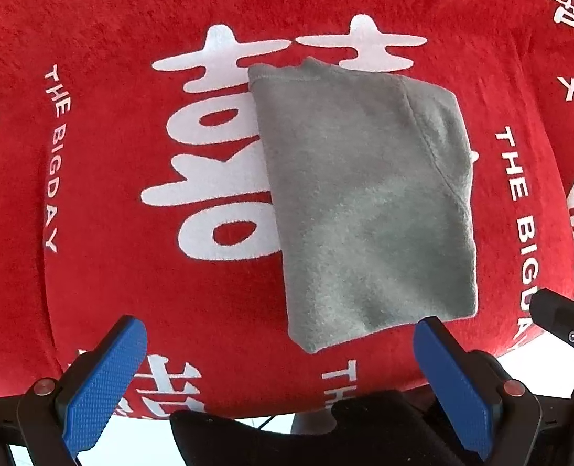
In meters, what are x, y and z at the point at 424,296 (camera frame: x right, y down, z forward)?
(0.136, 0.064, 0.293)

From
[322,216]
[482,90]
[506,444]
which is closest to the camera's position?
[506,444]

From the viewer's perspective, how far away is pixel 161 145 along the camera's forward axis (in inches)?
14.70

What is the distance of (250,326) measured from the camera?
1.137ft

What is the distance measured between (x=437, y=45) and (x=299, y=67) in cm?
24.8

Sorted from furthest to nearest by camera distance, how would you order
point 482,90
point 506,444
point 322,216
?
point 482,90
point 322,216
point 506,444

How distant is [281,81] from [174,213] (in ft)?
0.649

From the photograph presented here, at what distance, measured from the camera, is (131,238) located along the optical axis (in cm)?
35.9

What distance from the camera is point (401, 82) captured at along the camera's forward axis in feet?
1.063

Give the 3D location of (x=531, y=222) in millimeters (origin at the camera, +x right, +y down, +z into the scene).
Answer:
(347, -10, 359)

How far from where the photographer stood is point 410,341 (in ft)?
1.148

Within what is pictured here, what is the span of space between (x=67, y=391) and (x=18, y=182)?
1.686 feet

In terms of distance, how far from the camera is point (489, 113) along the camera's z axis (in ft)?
1.250

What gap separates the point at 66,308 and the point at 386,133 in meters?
0.459

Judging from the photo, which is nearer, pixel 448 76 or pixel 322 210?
pixel 322 210

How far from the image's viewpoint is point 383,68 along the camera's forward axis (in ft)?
1.269

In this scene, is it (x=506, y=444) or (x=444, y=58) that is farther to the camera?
(x=444, y=58)

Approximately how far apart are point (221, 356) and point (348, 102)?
1.044 ft

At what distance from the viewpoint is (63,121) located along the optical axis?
401 mm

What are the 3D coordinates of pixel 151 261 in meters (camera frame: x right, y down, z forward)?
(-0.159, 0.034, 0.354)

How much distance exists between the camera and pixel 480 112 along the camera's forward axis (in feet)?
1.247

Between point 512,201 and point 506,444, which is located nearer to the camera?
point 506,444

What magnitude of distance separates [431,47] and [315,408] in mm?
549
